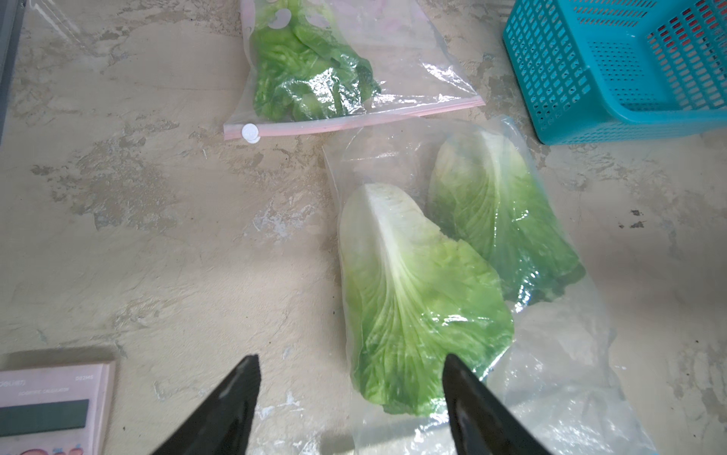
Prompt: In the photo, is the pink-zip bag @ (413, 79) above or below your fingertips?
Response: Above.

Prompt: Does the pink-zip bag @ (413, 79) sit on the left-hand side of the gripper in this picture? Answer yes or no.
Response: No.

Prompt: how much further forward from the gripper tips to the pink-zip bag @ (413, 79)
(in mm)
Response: 245 mm.

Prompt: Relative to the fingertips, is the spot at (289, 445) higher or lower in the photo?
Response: Lower.

